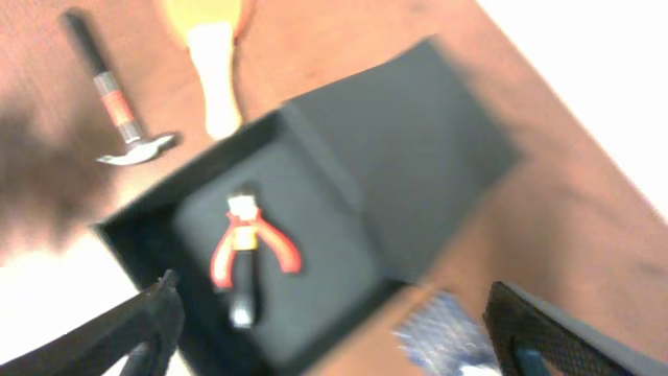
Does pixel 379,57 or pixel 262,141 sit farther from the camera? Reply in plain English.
Pixel 379,57 is deeper.
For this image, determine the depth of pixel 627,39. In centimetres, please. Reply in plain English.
Around 37.5 cm.
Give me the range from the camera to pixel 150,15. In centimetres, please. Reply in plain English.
It's about 37.8 cm away.
